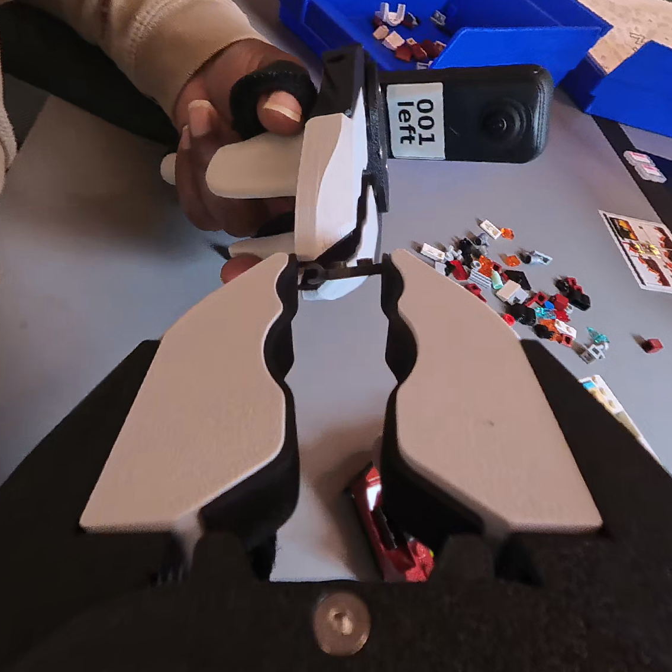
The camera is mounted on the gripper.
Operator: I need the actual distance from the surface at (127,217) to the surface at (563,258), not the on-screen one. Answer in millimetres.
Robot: 329 millimetres
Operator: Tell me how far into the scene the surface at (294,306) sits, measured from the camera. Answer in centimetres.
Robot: It's roughly 11.7 centimetres from the lens.
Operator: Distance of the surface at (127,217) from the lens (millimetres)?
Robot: Estimated at 261 millimetres.
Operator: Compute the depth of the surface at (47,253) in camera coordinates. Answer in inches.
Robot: Roughly 9.2 inches from the viewpoint.
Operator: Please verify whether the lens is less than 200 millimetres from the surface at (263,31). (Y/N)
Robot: N
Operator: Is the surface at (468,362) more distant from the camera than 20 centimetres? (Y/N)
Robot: N
